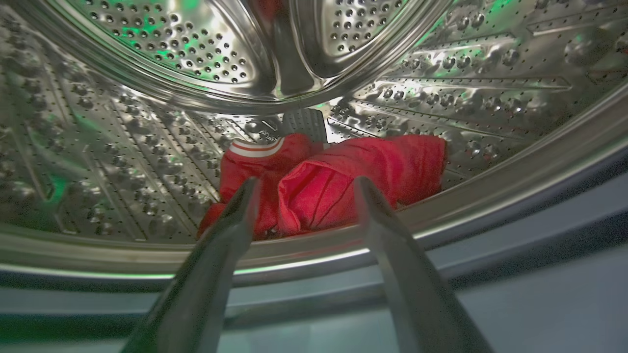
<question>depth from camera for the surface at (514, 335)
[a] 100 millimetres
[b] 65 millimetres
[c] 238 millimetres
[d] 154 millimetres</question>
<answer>a</answer>
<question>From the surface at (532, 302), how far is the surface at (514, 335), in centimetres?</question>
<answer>1.6 centimetres</answer>
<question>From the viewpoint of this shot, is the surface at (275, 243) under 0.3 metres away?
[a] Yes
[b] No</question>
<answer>a</answer>
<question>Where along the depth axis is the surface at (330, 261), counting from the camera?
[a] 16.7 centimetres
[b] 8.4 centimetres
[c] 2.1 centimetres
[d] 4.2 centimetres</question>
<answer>a</answer>
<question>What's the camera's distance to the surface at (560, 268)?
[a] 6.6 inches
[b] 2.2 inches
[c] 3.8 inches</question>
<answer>c</answer>
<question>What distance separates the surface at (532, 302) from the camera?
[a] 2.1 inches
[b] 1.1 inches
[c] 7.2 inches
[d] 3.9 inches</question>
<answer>d</answer>
